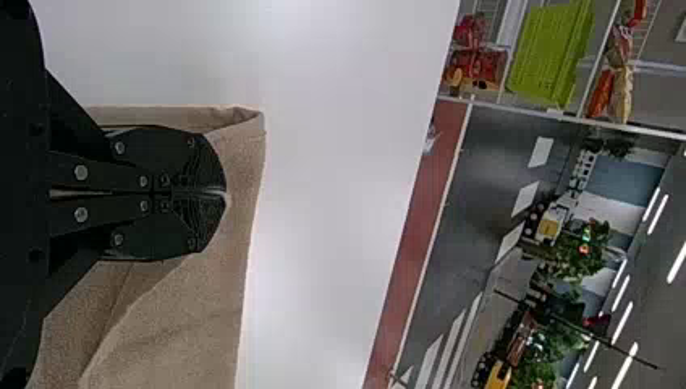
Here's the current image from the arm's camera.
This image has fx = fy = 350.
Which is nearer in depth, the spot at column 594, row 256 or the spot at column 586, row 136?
the spot at column 594, row 256

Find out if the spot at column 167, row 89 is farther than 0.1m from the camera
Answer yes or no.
yes

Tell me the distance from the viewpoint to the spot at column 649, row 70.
1.42m

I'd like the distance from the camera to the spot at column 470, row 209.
3.90m

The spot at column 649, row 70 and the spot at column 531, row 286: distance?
9.09m

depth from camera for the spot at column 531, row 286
9.17m

